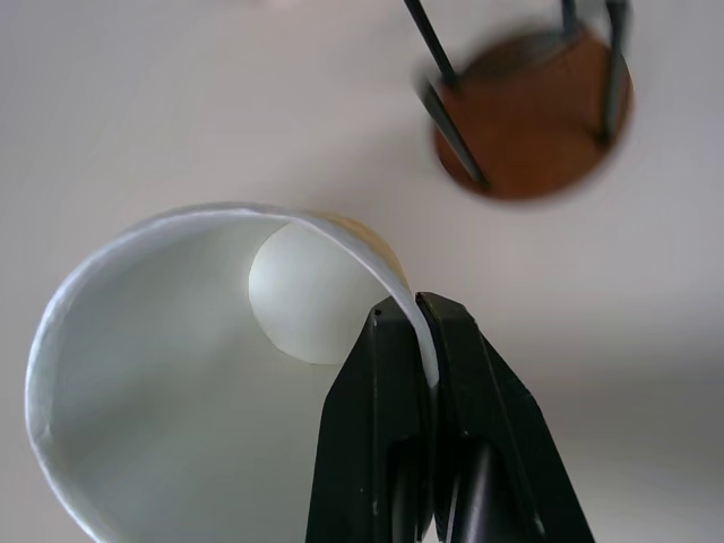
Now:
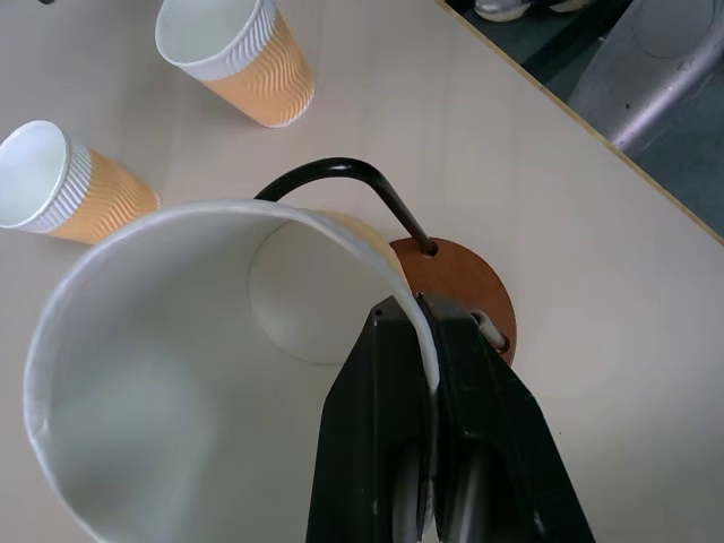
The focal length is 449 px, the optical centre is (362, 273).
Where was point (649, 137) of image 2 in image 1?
out of view
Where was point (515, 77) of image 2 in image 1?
out of view
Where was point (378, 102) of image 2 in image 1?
out of view
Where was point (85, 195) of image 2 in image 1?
out of view
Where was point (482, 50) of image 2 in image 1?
out of view
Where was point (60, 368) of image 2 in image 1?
on the gripper
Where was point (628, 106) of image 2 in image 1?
out of view
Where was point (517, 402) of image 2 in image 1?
on the gripper
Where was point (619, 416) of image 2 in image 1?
[693, 259]
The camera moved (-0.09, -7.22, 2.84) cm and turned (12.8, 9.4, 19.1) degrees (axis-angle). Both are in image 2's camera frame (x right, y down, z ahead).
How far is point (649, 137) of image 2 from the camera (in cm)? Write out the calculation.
Same point in image 1: out of view, so can't triangulate
Estimated depth ≈ 51.6 cm
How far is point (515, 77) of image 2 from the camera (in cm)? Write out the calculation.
Same point in image 1: out of view, so can't triangulate
Estimated depth ≈ 26.6 cm
